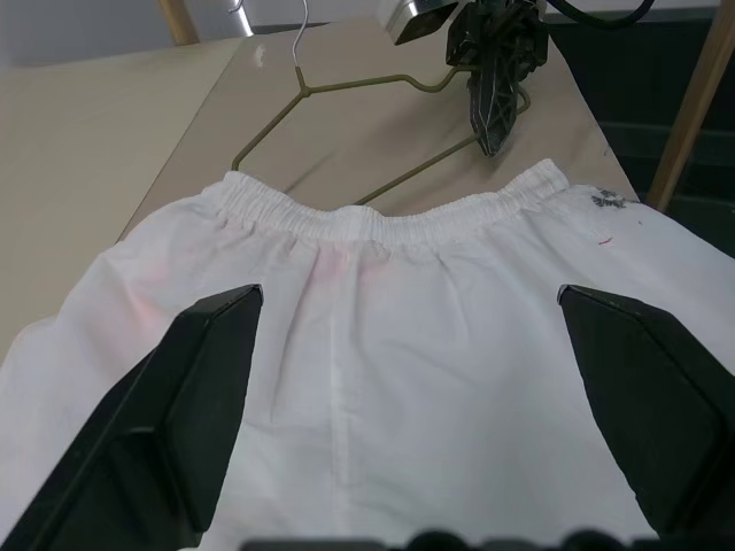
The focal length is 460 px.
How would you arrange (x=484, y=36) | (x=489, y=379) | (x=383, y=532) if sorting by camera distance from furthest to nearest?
1. (x=484, y=36)
2. (x=489, y=379)
3. (x=383, y=532)

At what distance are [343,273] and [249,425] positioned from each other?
99 mm

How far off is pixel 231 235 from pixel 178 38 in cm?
51.3

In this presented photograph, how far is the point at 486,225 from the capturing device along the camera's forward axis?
272mm

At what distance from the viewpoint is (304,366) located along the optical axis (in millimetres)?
224

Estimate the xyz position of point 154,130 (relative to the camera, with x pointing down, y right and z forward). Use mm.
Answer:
(-154, -216, 463)

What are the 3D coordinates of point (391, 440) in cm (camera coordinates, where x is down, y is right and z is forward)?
(7.1, 1.2, 19.8)

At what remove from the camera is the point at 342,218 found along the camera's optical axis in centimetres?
29.2

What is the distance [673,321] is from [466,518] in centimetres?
13.1

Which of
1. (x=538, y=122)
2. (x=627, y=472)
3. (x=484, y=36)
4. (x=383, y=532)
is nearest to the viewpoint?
(x=627, y=472)

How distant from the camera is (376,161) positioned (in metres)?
0.361

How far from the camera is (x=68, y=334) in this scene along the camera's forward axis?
264mm

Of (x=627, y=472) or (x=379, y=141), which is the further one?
(x=379, y=141)

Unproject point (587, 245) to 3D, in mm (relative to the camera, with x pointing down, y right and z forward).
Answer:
(-18, 122, 244)

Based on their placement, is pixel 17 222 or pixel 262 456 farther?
pixel 17 222

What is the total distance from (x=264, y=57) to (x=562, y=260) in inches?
18.61

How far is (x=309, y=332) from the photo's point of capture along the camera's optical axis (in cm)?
23.7

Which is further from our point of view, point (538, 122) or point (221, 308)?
point (538, 122)

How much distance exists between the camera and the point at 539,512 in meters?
0.172

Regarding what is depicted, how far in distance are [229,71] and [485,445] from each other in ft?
1.727

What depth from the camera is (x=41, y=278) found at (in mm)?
325

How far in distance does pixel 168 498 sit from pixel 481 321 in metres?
0.188

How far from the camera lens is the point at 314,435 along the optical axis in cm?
20.1
